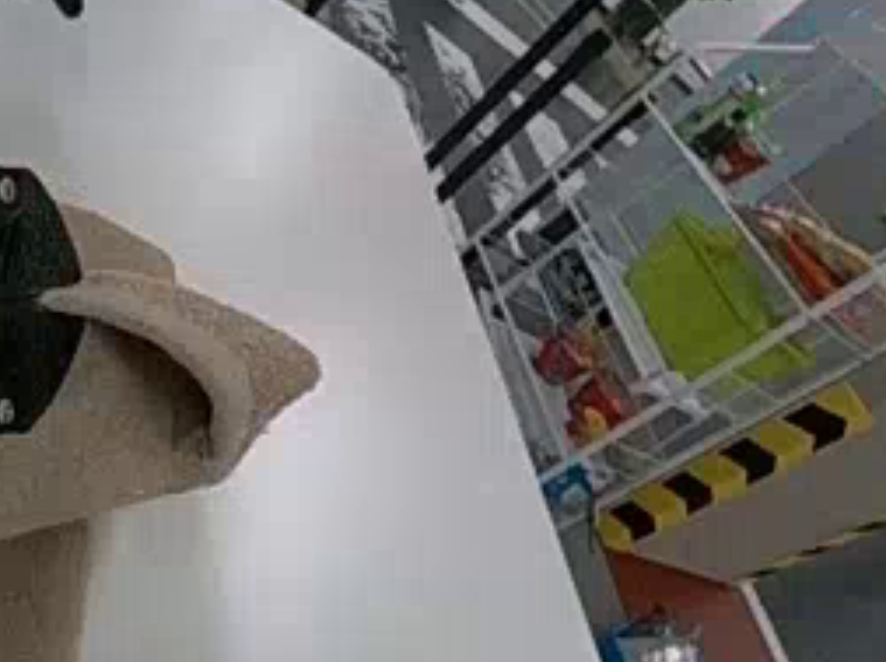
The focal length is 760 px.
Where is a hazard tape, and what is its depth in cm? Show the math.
Pixel: (786, 439)
Edges: (605, 535), (860, 403)
Span in the image = √((860 - 605)² + (535 - 403)²) = 287 px
Actual span ≈ 79.2 cm
Depth = focal length × actual span / span in the image = 760 × 79.2 / 287 = 209.7 cm
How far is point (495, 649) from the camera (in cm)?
47.0
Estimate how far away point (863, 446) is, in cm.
200.2
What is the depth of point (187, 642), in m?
0.35
